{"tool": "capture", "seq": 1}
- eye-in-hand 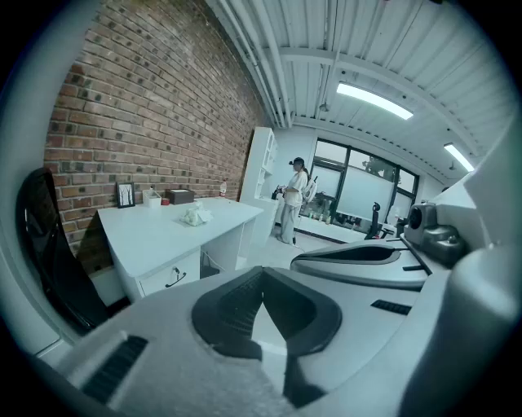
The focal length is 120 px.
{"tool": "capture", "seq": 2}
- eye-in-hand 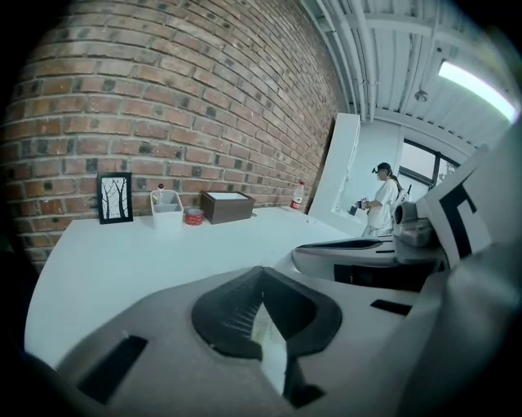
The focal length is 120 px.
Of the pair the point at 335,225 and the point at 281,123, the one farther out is the point at 335,225.
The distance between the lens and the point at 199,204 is 49 cm.
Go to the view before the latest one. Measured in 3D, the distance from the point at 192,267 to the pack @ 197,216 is 25 cm.
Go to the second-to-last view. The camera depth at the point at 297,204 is 209 cm.
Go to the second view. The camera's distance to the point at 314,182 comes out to 140 cm.
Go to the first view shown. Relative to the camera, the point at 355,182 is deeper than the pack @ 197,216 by 217 cm.
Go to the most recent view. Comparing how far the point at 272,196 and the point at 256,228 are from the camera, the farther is the point at 272,196.
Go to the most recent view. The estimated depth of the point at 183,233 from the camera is 33 cm.
